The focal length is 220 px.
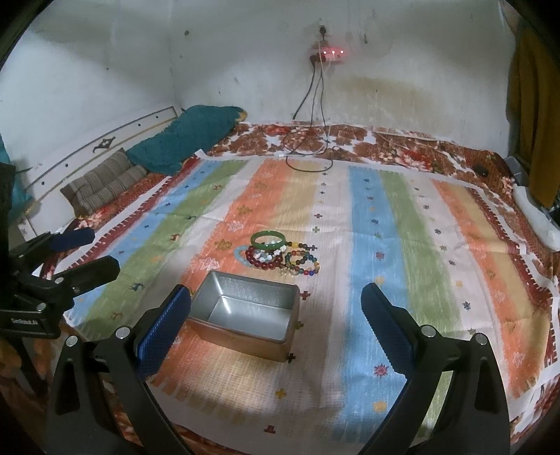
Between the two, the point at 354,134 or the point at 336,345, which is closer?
the point at 336,345

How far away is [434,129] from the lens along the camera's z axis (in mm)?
814

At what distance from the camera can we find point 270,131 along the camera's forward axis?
1018 millimetres

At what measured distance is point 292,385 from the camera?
22.5 centimetres

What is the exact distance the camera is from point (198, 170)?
0.79 metres

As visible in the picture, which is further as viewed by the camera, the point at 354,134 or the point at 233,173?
the point at 354,134

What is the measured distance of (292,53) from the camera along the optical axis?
80.7cm

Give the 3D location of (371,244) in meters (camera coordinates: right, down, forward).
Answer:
(0.195, 0.031, 0.425)

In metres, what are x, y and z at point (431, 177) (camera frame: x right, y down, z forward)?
(0.597, -0.202, 0.673)

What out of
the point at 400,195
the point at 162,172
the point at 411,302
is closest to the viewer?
the point at 411,302

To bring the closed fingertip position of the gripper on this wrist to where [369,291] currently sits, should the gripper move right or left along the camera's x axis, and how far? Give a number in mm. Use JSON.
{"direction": "right", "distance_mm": 46}

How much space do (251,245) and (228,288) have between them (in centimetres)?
13.0

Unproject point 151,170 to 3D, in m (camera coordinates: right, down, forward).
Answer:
(-0.573, -0.261, 0.820)

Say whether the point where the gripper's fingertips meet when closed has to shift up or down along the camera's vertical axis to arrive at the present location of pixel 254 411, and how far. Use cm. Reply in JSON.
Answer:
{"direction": "down", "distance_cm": 18.7}

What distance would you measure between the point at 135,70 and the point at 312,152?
1.11 meters

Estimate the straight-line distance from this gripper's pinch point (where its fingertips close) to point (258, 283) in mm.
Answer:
185

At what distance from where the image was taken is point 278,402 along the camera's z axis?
0.670 feet

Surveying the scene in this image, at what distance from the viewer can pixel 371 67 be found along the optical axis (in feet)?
2.44

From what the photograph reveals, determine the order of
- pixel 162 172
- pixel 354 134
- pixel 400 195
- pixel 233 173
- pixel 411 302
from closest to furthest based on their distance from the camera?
pixel 411 302 → pixel 400 195 → pixel 233 173 → pixel 162 172 → pixel 354 134

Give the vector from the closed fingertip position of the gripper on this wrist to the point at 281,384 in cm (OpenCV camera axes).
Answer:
(0.2, 16.4, 9.8)

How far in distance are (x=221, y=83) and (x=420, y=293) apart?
1.31 metres

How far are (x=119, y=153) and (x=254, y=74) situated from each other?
31.45 inches

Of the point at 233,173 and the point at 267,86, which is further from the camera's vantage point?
the point at 267,86

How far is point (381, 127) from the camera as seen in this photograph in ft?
3.01

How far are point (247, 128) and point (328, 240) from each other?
87.6 centimetres

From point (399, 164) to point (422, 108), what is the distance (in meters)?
0.41

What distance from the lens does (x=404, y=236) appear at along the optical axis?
1.432 ft
